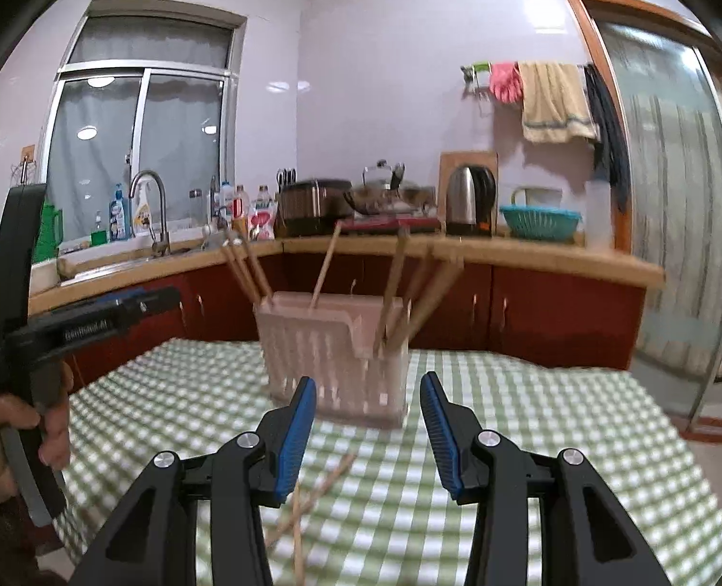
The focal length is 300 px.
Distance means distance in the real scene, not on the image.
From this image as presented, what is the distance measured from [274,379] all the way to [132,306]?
9.78 inches

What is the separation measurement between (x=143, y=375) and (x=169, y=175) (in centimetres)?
130.1

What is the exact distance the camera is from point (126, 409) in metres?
0.34

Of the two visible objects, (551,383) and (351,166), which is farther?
(351,166)

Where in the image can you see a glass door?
(677, 179)

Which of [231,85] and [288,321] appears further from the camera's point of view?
[231,85]

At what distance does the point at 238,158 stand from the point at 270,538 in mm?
1658

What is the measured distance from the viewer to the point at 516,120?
0.92 meters

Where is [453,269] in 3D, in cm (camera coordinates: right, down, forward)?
(7.1, -1.9, 22.0)

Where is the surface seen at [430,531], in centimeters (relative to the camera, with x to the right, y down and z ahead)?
(5.8, 19.9, 18.1)

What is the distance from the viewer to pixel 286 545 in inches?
6.68

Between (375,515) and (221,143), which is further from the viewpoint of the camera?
(221,143)

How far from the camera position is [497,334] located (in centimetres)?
63.8

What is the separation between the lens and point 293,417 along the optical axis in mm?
92

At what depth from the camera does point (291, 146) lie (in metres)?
1.65

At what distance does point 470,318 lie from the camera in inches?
26.47

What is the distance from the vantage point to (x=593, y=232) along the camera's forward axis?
0.69 metres

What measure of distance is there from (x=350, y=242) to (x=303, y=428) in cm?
77.0
